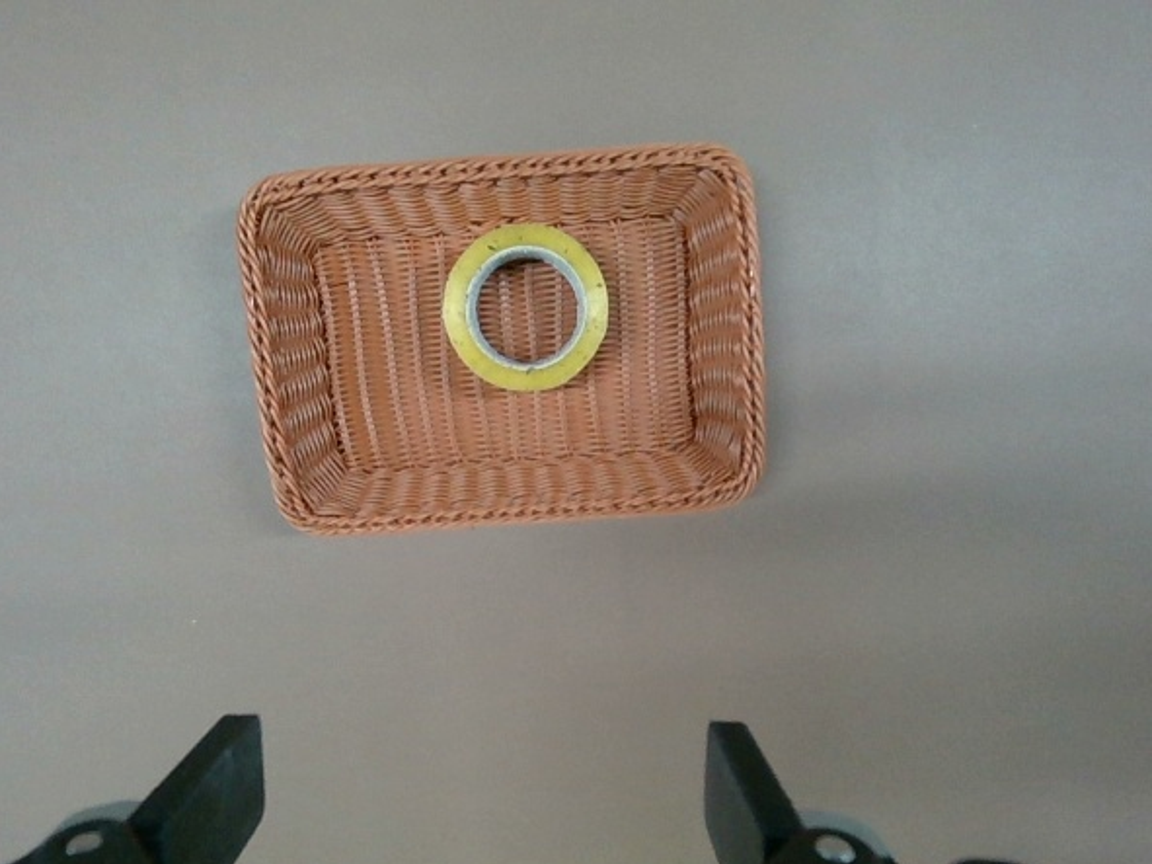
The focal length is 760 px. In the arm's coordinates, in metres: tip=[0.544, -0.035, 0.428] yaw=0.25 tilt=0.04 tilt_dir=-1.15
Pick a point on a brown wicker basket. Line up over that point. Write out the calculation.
Brown wicker basket: pixel (501, 490)
Where the gripper would land: (517, 495)
Gap right in the picture ~ -0.011 m
Gap up in the picture ~ 0.002 m
Picture right, in the arm's axes = (cos(yaw), sin(yaw)) = (cos(0.25), sin(0.25)) = (0.969, 0.247)
Picture up, in the arm's axes = (-sin(yaw), cos(yaw)) = (-0.247, 0.969)
Move = gap right * picture right + gap up * picture up = -0.011 * (0.969, 0.247) + 0.002 * (-0.247, 0.969) = (-0.011, -0.001) m
Goal = tip + move = (0.544, -0.035) + (-0.011, -0.001) = (0.533, -0.036) m
Distance to move = sqrt((-0.011)**2 + (-0.001)**2) = 0.011 m
Lined up to begin with (within 0.02 m)? 0.011 < 0.02, so yes
